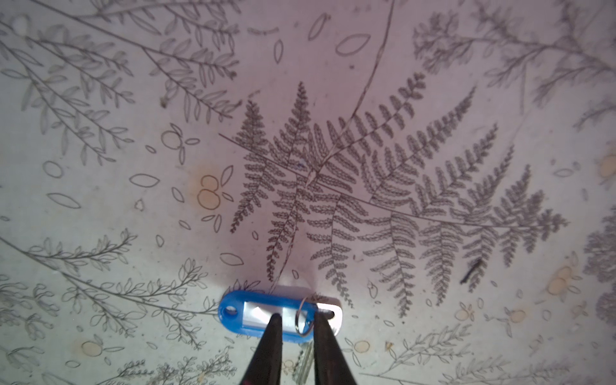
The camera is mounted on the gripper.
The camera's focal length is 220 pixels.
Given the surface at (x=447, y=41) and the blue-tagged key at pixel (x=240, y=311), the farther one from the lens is the blue-tagged key at pixel (x=240, y=311).
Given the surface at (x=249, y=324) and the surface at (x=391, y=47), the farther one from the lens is the surface at (x=249, y=324).
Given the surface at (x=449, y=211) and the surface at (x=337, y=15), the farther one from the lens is the surface at (x=449, y=211).
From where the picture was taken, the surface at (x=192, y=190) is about 8.6 cm away.
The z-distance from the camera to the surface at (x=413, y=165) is 9.0 cm.
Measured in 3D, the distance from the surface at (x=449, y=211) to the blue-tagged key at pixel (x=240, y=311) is 10.5 cm.
